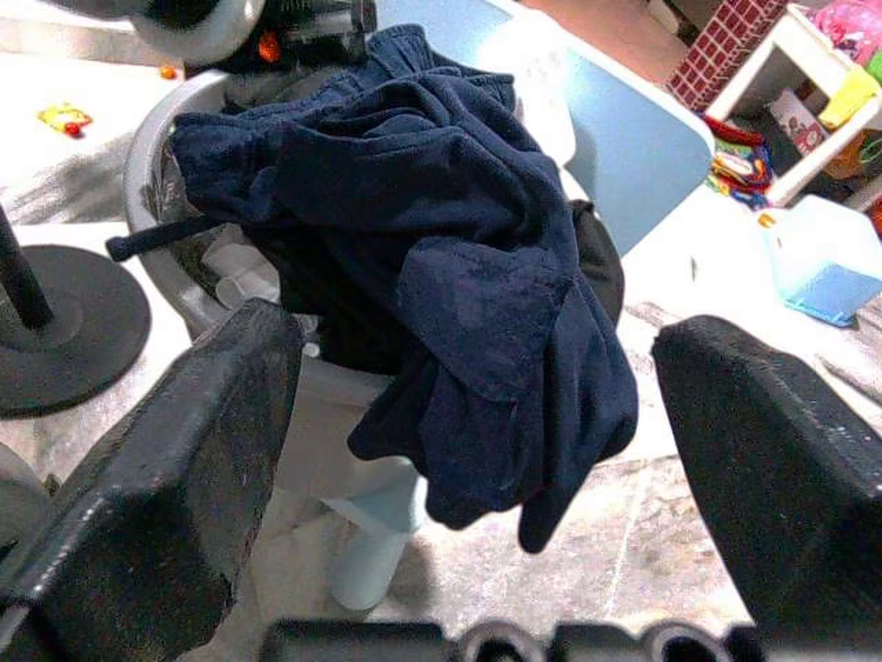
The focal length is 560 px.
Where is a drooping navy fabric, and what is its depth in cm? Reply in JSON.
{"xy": [483, 345], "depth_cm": 22.4}
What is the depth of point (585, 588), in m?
0.865
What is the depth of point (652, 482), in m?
1.026
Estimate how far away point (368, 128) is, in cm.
26.8
